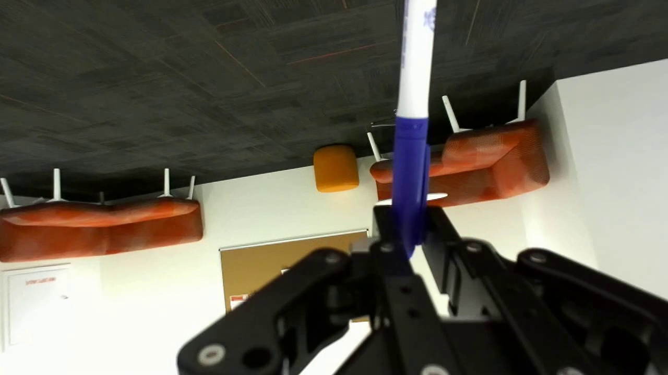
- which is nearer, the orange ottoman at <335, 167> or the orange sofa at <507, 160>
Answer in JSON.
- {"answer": "orange sofa"}
